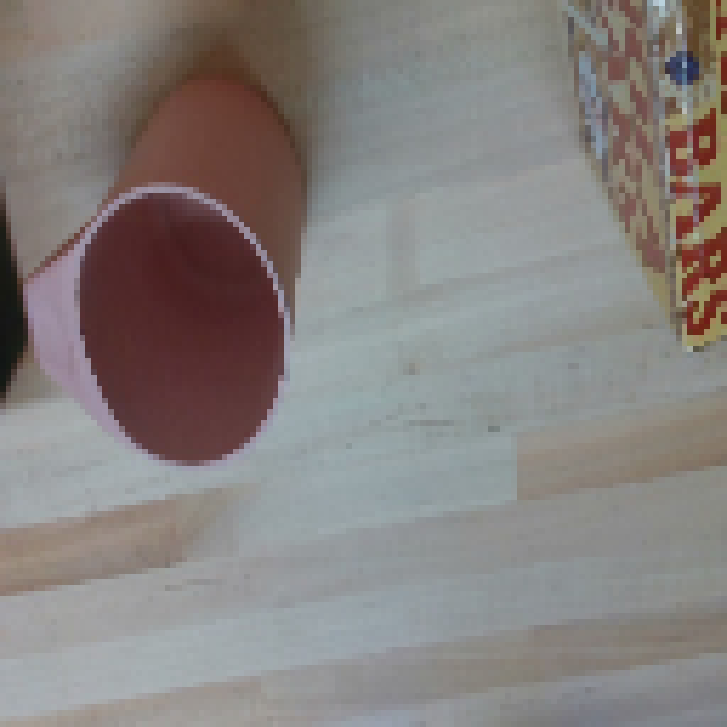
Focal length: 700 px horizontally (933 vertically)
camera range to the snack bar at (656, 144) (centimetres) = 21.3
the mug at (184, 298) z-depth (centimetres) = 33.8
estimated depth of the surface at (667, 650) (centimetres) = 44.1
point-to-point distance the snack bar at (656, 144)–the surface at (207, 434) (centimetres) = 18.2
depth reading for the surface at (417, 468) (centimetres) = 39.3
